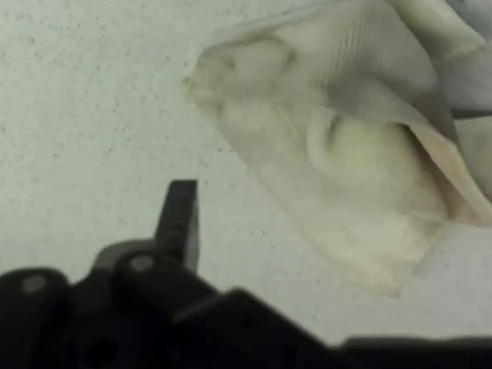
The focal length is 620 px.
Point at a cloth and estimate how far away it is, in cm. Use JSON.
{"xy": [350, 153], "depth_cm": 28.3}
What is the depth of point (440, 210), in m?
0.311
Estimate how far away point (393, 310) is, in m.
0.439
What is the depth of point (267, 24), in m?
0.304
